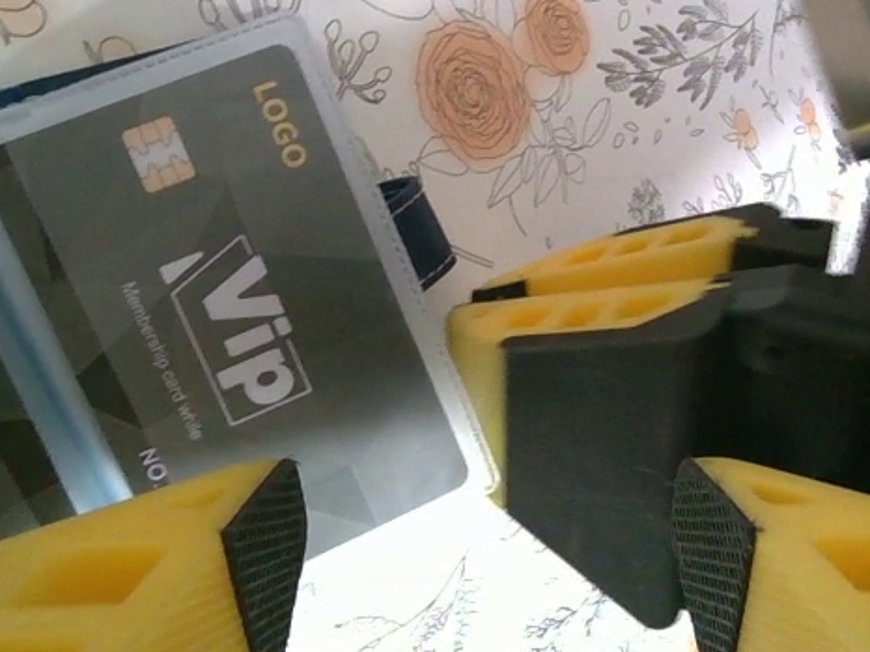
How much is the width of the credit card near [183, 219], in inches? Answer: 2.1 in
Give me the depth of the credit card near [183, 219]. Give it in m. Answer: 0.122 m
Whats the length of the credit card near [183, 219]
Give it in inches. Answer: 3.3 in
